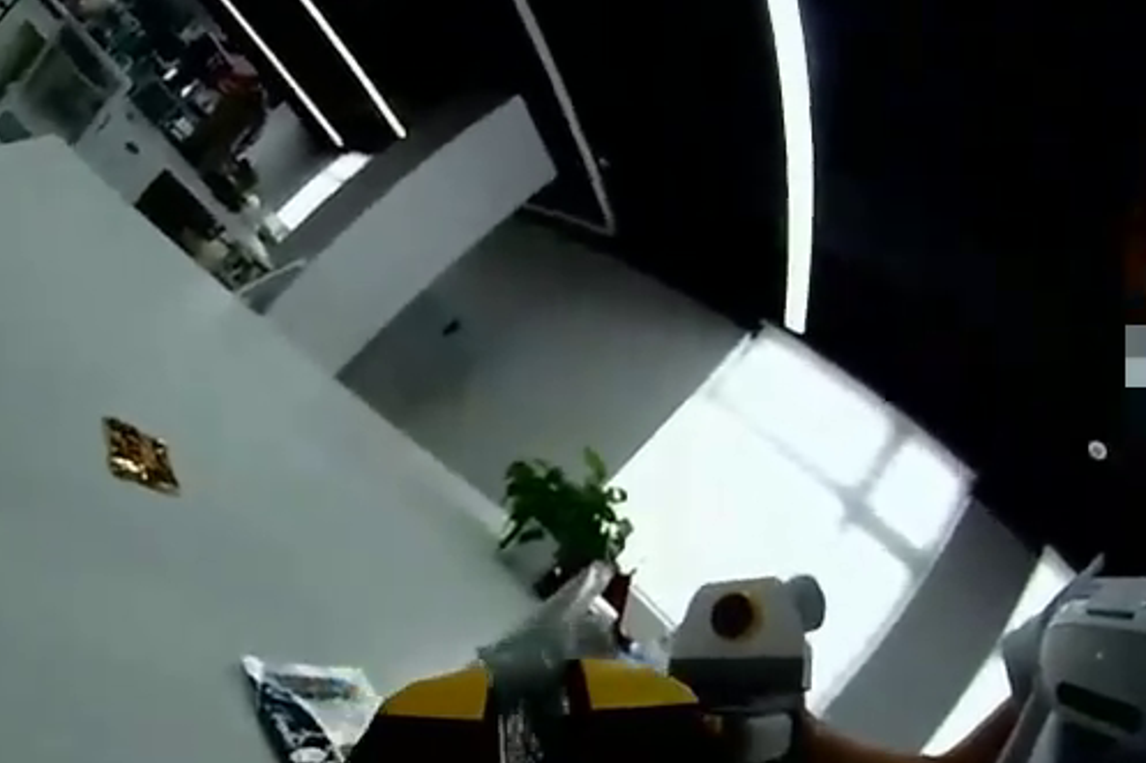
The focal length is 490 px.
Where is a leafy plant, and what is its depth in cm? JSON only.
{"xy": [559, 505], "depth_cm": 115.3}
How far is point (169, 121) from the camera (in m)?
2.435
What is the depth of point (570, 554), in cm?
113.4
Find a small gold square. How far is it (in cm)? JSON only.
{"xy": [134, 455], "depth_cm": 26.9}
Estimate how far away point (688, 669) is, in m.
0.232
